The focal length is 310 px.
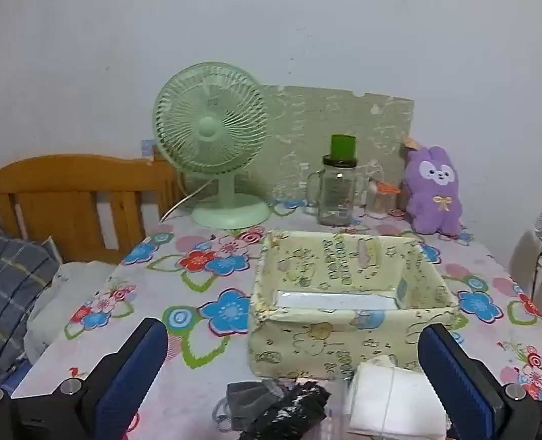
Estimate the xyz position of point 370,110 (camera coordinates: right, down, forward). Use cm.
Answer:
(23.1, -26.2, 67.9)

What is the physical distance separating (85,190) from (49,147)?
21.1 centimetres

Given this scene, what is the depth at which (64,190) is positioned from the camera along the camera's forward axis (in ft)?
2.637

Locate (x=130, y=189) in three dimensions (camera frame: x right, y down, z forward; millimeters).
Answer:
(-379, -84, 779)

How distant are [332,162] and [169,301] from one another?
15.62 inches

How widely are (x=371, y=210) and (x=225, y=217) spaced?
1.096ft

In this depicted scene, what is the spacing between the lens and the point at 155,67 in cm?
68.0

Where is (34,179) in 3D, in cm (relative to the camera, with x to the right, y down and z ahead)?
(-78.0, -14.1, 80.1)

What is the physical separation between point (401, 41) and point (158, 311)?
740 millimetres

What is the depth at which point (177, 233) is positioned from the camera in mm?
599

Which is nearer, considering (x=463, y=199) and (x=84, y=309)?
(x=84, y=309)

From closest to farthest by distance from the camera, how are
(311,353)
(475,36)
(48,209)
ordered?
(311,353) → (475,36) → (48,209)

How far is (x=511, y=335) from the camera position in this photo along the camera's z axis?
1.033ft

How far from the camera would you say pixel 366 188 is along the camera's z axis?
29.64 inches

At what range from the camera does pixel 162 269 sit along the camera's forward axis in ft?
1.565

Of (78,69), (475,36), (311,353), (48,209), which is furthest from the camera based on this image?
(48,209)

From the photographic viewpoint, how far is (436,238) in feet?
1.980

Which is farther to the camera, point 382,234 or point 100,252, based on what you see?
point 100,252

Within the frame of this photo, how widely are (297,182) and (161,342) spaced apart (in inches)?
27.08

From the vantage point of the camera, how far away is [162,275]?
0.463 m

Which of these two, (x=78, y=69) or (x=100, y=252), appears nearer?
(x=78, y=69)

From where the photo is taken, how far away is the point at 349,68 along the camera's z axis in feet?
2.119

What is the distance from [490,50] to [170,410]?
95.7cm
